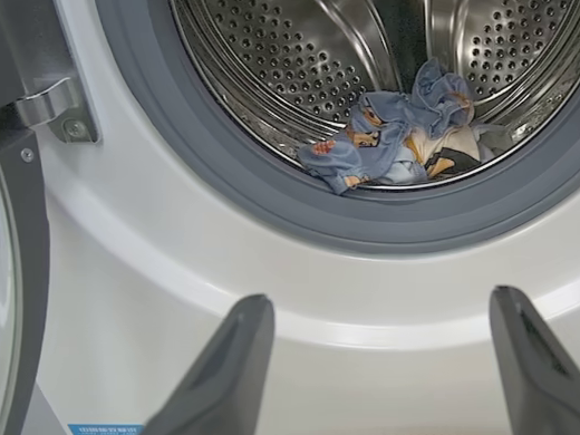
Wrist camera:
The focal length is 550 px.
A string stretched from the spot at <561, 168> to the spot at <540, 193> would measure 2 centimetres.
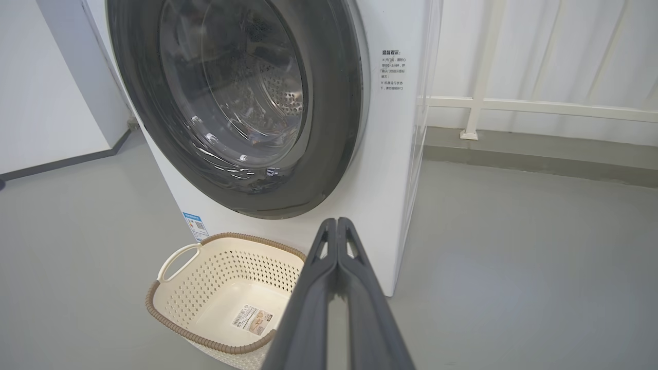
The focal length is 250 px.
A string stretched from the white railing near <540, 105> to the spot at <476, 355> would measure 90 centimetres.
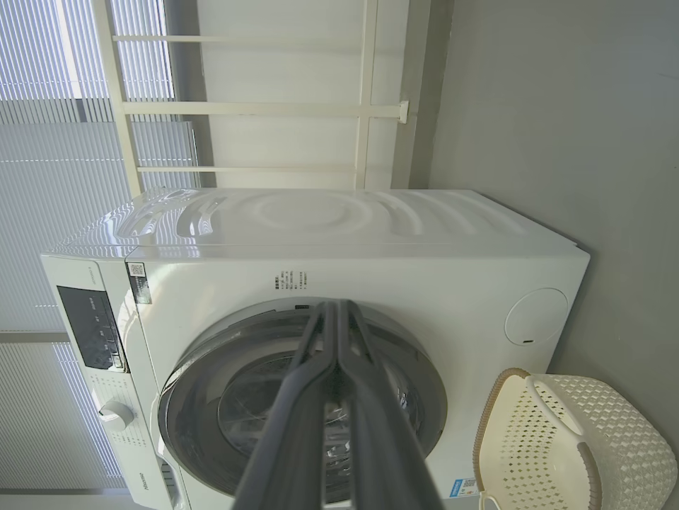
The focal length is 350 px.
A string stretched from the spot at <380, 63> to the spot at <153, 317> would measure 102 centimetres.
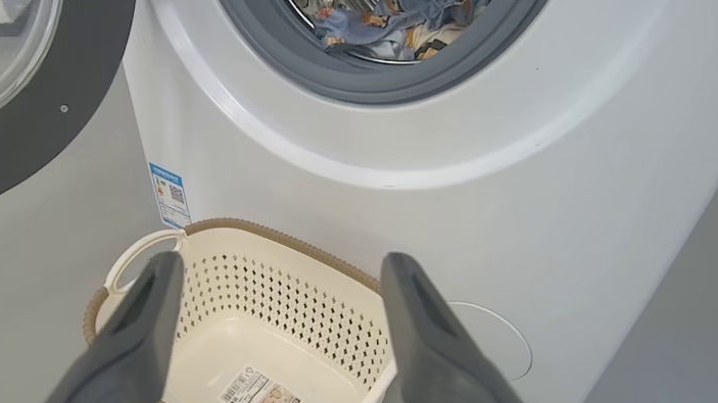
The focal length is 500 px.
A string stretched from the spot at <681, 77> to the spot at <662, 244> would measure 12 centimetres.
